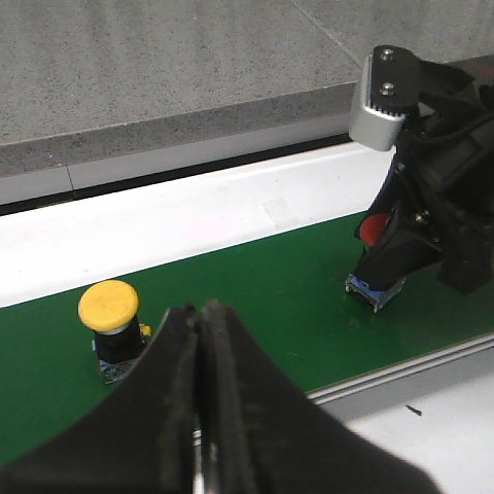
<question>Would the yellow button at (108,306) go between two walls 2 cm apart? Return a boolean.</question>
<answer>False</answer>
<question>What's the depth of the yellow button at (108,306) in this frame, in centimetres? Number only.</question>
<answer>29.8</answer>
